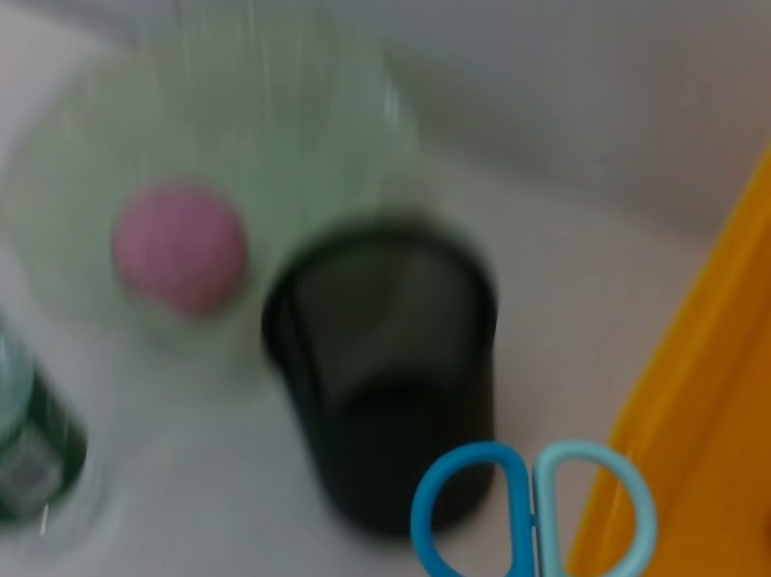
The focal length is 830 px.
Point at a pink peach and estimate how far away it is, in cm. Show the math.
Position in the image: (179, 249)
Edges: (117, 219), (247, 274)
Size in the image = √((247 − 117)² + (274 − 219)²) = 141 px
True size ≈ 6.8 cm
Distance = focal length × true size / size in the image = 830 × 6.8 / 141 = 40.0 cm
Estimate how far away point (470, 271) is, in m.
0.296
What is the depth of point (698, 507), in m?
0.336
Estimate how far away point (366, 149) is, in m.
0.443
